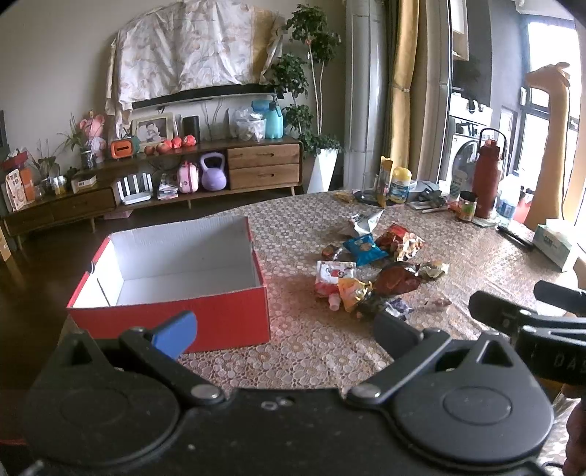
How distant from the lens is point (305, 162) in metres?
1.916

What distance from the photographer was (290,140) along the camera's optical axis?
1.828 metres

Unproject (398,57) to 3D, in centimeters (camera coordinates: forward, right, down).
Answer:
(141.4, 76.6, -131.6)

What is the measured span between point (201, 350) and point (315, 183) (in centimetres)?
181.6

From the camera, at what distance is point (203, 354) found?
35.6cm

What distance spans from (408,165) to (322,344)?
6.175 ft

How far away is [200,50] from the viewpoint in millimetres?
1428

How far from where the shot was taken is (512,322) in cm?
11.0

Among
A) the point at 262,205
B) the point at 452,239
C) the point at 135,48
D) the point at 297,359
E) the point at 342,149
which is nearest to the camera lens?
the point at 297,359

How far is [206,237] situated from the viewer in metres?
0.494

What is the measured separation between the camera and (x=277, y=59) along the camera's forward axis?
5.230ft

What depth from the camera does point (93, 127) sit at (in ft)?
4.885

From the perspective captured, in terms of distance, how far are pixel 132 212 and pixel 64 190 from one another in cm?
61.6

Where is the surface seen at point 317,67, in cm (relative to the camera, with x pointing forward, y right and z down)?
(167.0, 22.3, -132.9)

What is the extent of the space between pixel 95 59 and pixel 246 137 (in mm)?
1418

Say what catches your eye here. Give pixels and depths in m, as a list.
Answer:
- small crinkled foil snack packets (352, 293): 0.412 m

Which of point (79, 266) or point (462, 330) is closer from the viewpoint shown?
point (462, 330)
